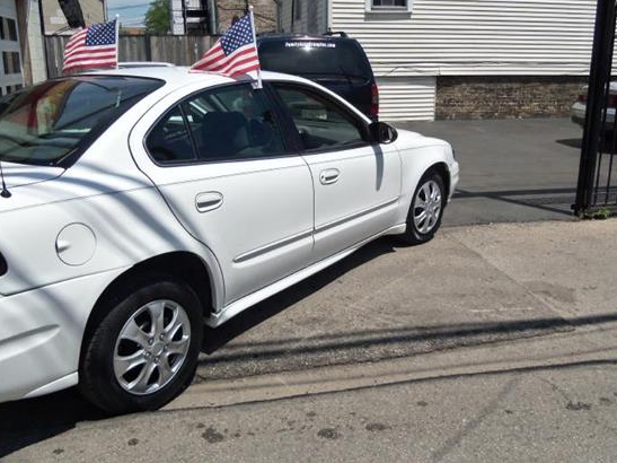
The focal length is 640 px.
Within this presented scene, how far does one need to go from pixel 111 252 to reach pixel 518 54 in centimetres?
1504

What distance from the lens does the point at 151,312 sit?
3.12 metres

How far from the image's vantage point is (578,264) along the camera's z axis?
5576 millimetres

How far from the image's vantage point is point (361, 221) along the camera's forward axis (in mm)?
4792

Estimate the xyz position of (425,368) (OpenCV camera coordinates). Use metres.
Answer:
(0.70, 0.82, 3.84)

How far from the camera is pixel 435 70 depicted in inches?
608

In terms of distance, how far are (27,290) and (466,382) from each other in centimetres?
237

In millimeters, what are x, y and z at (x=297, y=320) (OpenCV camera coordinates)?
(-76, 599, 4355)

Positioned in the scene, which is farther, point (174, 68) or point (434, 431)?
point (174, 68)

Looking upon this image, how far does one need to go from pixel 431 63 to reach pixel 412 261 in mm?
10939

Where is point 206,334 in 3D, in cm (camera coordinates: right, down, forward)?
(-65, 66, 416)

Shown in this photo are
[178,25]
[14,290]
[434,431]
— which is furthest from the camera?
[178,25]

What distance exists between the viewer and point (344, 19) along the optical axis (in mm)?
14626

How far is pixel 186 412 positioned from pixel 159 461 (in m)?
0.43

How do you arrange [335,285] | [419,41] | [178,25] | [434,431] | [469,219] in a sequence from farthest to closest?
[178,25] → [419,41] → [469,219] → [335,285] → [434,431]

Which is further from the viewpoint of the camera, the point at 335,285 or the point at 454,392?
the point at 335,285

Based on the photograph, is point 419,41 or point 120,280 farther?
point 419,41

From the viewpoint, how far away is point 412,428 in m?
3.18

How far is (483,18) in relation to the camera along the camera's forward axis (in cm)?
1542

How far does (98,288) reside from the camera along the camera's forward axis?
2825 millimetres

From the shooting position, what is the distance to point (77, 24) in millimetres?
12873

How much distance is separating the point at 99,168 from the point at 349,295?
2.32m

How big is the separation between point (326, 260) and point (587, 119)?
12.5ft
